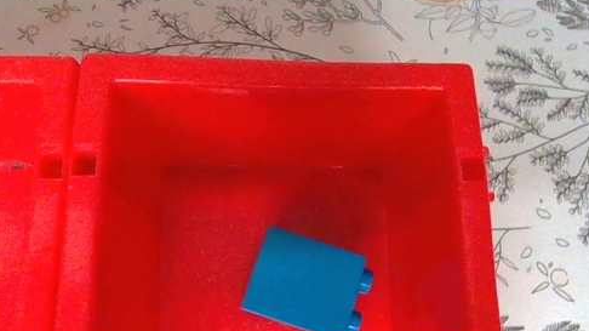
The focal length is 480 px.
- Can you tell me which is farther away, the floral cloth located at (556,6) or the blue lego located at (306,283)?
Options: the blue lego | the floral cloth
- the floral cloth
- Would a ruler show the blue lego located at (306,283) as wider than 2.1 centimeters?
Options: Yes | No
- Yes
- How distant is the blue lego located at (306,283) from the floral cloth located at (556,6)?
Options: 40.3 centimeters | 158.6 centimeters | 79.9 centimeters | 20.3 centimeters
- 20.3 centimeters
